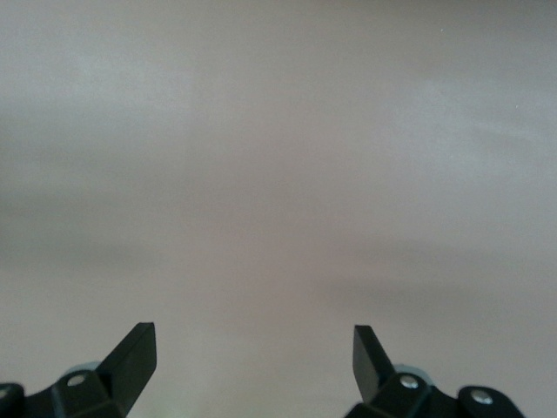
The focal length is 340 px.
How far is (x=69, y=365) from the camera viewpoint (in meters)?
0.59

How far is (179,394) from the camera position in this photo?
60.0 cm

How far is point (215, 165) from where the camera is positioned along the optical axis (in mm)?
532

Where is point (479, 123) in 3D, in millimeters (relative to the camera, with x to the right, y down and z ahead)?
(315, -138, 528)

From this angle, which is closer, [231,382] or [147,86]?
[147,86]

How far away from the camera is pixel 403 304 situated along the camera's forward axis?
22.68 inches

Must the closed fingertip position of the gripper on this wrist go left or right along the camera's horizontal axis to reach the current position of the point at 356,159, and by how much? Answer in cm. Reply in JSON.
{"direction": "right", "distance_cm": 13.1}

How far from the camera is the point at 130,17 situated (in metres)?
0.49

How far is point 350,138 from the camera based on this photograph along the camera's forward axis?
1.735ft

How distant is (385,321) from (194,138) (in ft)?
1.45

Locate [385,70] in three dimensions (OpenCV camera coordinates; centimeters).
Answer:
(16.1, -21.3, 51.3)

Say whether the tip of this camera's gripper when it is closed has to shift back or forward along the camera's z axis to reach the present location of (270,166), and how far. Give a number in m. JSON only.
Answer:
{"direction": "forward", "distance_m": 0.370}

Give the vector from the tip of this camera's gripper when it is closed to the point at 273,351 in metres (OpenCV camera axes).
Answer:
(-0.001, 0.187, 0.423)

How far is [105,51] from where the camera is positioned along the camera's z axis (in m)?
0.50

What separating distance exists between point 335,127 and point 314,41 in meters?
0.13

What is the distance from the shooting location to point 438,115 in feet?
1.72

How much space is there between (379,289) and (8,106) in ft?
2.16

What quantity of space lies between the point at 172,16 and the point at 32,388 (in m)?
0.67

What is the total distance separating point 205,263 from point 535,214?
0.55 metres

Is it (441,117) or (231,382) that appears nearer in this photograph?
(441,117)

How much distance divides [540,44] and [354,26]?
28.7cm

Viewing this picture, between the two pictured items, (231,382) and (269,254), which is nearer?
(269,254)

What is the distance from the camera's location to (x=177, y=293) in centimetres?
56.6

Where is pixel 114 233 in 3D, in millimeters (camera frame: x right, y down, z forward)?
(-272, 38, 547)

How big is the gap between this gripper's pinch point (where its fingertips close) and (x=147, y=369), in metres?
0.05
